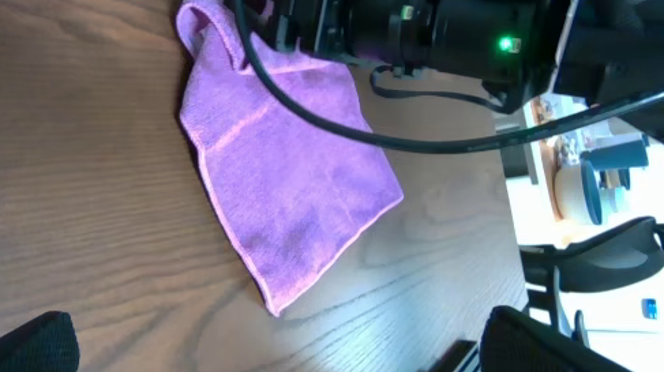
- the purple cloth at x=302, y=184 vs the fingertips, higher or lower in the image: Higher.
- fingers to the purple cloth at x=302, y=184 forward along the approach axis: 30 cm.
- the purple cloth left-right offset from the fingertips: Right: 3 cm.
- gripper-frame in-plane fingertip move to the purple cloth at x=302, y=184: Right: 3 cm; down: 12 cm.
